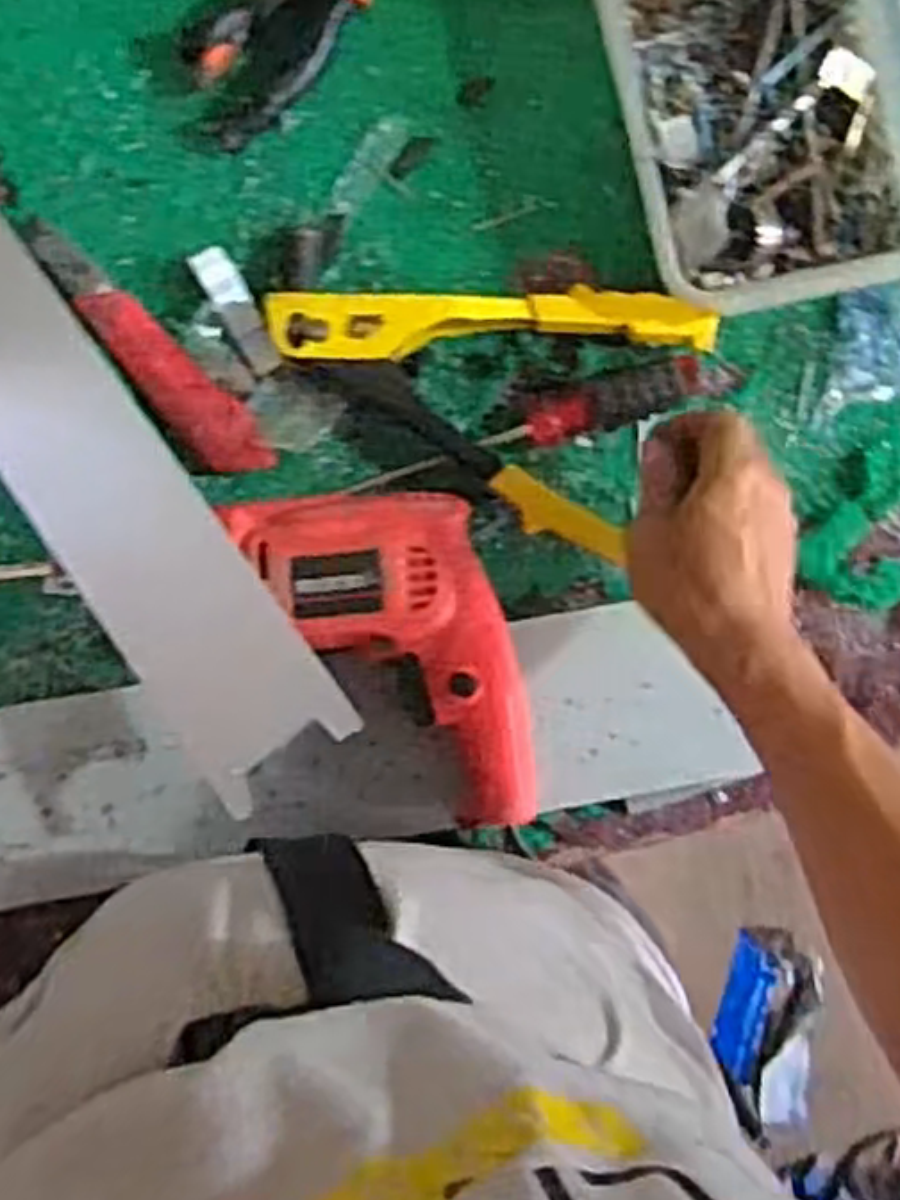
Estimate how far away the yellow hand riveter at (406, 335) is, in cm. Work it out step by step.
Edges: (263, 310), (716, 337)
Real size across the view ≈ 24.9 cm
Apparent size = √((716 - 263)² + (337 - 310)²) = 454 px
Focal length ≈ 1250 px
Distance = focal length · real size / apparent size = 1250 · 24.9 / 454 = 68.6 cm
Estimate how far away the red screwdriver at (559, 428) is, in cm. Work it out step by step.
Edges: (341, 400), (735, 379)
Real size across the view ≈ 21.7 cm
Apparent size = √((735 - 341)² + (400 - 379)²) = 395 px
Distance = focal length · real size / apparent size = 1250 · 21.7 / 395 = 68.7 cm
